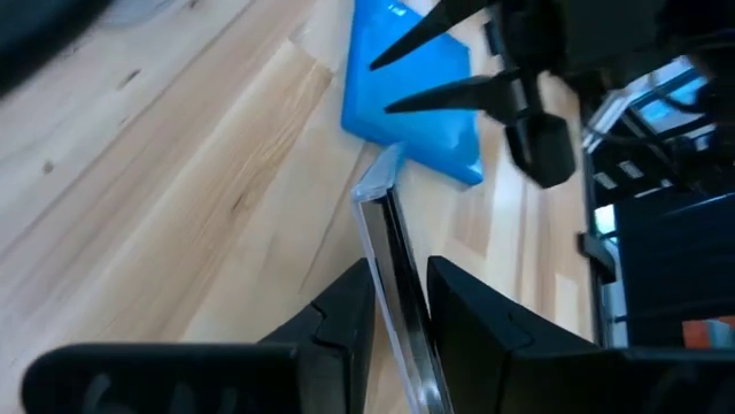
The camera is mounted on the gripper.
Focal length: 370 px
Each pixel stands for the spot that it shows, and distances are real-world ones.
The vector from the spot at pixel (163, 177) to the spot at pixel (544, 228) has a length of 35 cm.
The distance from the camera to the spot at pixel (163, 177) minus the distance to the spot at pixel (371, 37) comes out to -13 cm.
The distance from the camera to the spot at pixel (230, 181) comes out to 22 cm.
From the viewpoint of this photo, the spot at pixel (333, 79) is 30 cm away.
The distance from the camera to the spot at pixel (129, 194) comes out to 19 cm.
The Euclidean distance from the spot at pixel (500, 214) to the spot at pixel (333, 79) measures 19 cm.
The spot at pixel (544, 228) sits 39 cm from the camera.
